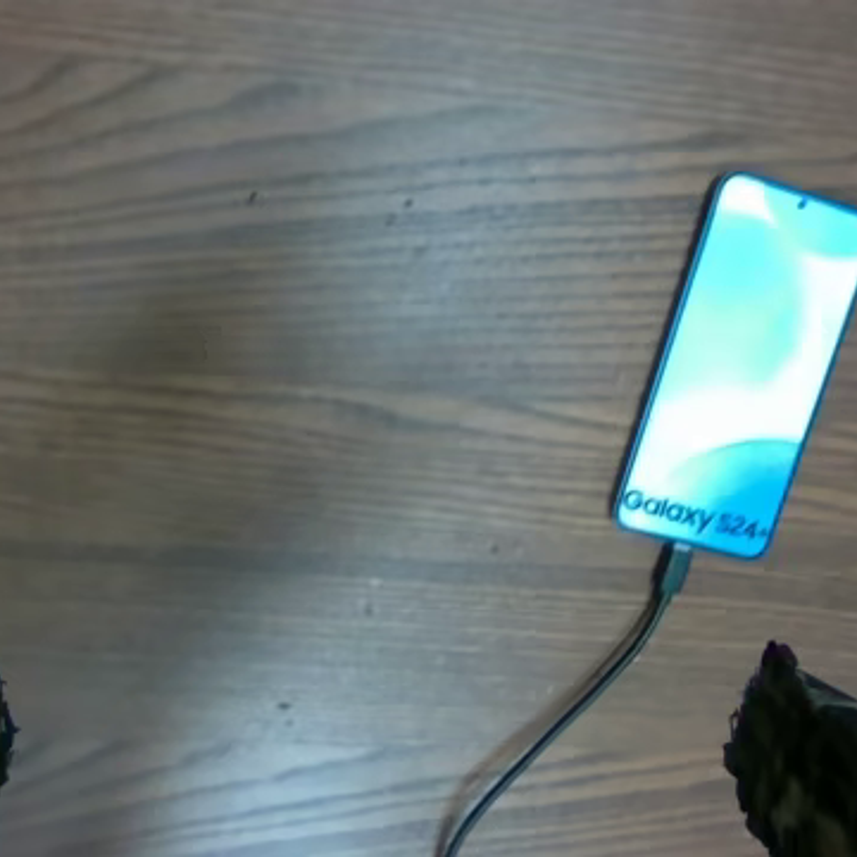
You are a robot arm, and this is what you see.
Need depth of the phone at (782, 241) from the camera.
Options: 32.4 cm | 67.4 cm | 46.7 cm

32.4 cm

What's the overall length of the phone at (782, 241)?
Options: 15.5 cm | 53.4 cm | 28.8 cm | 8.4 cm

15.5 cm

